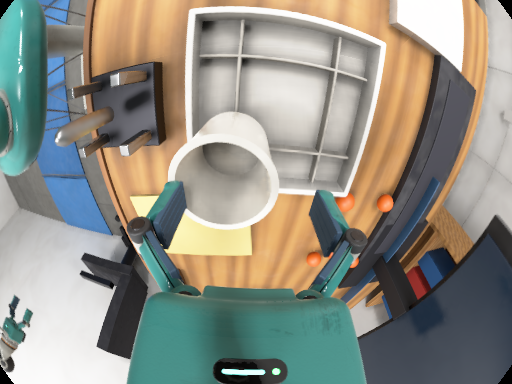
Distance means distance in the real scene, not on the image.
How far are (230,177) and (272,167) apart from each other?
10.4cm

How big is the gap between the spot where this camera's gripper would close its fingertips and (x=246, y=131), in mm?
54

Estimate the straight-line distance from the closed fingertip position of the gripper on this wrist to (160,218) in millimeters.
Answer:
65

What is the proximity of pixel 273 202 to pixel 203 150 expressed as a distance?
0.370 feet

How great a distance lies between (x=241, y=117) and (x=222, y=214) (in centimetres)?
9.9

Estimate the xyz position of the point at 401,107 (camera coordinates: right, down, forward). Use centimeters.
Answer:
(22.8, -13.2, 20.7)

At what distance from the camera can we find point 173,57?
6.87 inches

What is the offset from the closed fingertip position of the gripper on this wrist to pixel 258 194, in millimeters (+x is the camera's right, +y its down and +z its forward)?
(7, -2, 42)

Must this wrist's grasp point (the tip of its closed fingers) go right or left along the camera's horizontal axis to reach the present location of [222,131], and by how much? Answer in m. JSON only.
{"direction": "left", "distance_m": 0.020}

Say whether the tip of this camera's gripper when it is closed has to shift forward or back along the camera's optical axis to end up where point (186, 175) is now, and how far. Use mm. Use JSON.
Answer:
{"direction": "forward", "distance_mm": 30}

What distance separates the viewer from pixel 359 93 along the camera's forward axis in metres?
0.197

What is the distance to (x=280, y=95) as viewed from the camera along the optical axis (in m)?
0.204

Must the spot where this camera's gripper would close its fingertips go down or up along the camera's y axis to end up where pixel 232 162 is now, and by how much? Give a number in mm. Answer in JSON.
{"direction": "up", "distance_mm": 40}

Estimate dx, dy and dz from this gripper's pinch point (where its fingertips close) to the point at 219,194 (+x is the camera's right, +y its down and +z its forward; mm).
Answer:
(-34, -2, 63)

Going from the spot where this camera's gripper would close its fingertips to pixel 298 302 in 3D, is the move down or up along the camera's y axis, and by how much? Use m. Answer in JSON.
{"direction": "down", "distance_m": 0.031}

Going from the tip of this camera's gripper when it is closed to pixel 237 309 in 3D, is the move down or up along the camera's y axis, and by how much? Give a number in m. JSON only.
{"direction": "down", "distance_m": 0.030}

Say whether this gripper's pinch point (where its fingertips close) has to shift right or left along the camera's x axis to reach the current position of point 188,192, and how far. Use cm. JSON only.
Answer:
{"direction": "left", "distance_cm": 5.8}

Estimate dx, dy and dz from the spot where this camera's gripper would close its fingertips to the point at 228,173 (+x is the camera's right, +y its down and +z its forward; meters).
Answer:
(-0.029, -0.028, 0.094)

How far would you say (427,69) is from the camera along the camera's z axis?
162 mm

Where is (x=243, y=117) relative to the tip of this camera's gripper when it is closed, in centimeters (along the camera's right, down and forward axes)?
(-0.8, -8.2, 4.6)
